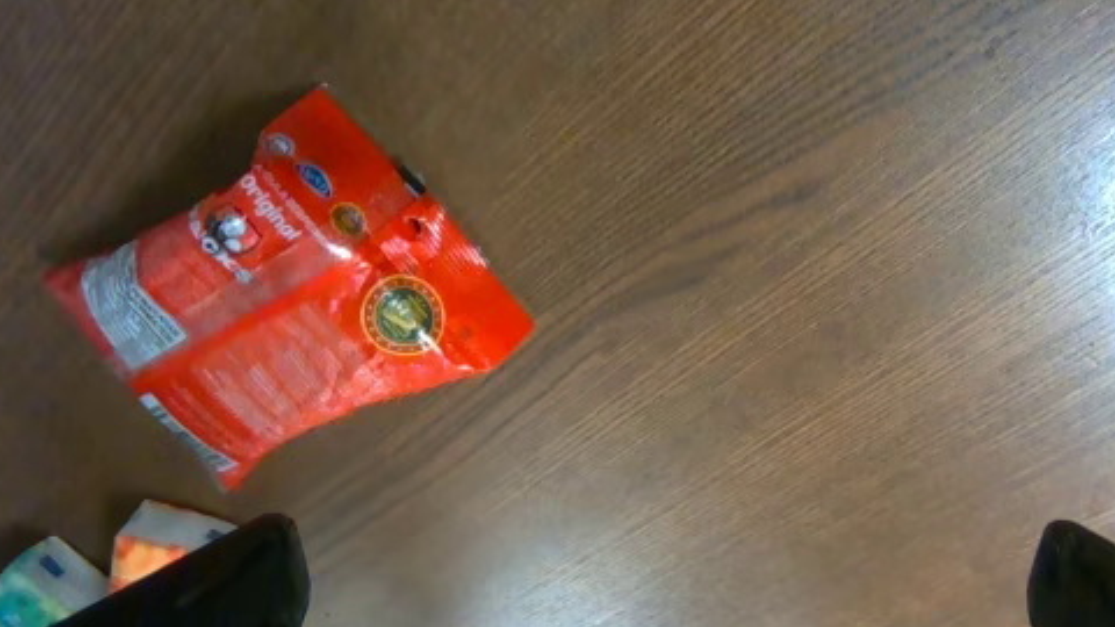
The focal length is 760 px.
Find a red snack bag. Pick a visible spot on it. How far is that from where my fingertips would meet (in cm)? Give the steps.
Where the fingertips would meet: pixel (662, 559), depth ~ 9.5 cm
Red snack bag: pixel (307, 300), depth ~ 25.5 cm
Ahead = object depth - fingertip depth = 25.5 - 9.5 = 16.0 cm
Right of the fingertips ~ -12.1 cm
Down from the fingertips ~ -2.9 cm
Total distance = sqrt(ahead**2 + right**2 + down**2) = sqrt(16.0**2 + (-12.1)**2 + (-2.9)**2) = 20.3 cm
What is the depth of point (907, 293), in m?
0.271
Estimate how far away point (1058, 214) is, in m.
0.254
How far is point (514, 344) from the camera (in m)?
0.284
